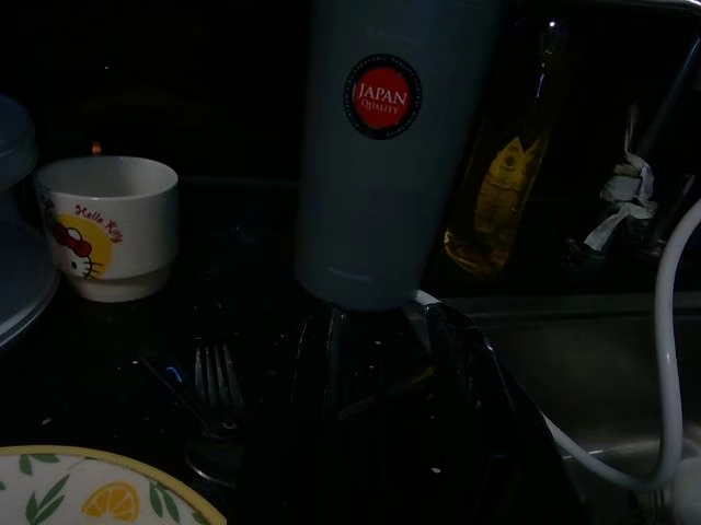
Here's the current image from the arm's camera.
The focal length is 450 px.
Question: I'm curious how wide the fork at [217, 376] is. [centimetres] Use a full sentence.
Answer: To fit around the fork at [217, 376], the fingers should spread 2.3 centimetres.

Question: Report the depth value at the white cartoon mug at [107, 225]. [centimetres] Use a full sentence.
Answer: Looking through the camera, the white cartoon mug at [107, 225] is about 26.3 centimetres away.

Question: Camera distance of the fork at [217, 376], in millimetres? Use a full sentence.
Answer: Along the camera's viewing axis, the fork at [217, 376] is 249 millimetres out.

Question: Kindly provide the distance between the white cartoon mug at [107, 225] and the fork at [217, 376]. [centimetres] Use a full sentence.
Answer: The distance of the white cartoon mug at [107, 225] from the fork at [217, 376] is about 11.0 centimetres.

